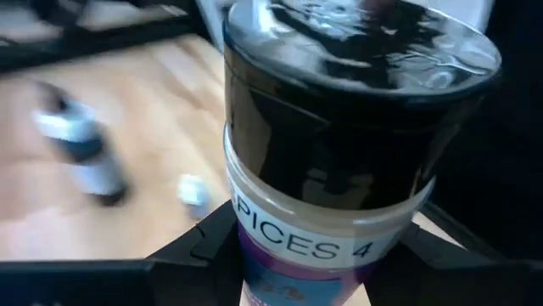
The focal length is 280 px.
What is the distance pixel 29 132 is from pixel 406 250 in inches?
15.78

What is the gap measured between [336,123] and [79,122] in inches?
8.32

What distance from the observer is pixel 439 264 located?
2.22 inches

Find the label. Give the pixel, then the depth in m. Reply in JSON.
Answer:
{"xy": [255, 247], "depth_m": 0.071}

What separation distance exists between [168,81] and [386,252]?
407 millimetres

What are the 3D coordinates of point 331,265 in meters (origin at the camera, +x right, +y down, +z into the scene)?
(0.013, 0.026, 0.064)

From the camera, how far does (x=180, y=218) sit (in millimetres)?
247

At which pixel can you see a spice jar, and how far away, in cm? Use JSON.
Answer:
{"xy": [339, 144], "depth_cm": 4.6}

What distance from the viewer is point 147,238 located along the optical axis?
0.23 m

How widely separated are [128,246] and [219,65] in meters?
0.31

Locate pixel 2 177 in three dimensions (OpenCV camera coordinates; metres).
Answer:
(-0.265, 0.021, 0.266)

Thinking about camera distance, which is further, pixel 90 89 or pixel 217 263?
pixel 90 89

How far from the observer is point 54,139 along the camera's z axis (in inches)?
7.62

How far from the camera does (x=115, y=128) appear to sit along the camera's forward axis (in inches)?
12.79

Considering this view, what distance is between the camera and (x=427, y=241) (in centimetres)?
6.7

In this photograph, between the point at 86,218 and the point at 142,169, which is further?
the point at 142,169

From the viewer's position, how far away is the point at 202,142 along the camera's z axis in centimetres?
31.8

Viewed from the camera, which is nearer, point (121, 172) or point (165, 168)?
point (121, 172)

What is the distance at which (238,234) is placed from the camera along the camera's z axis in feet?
0.26
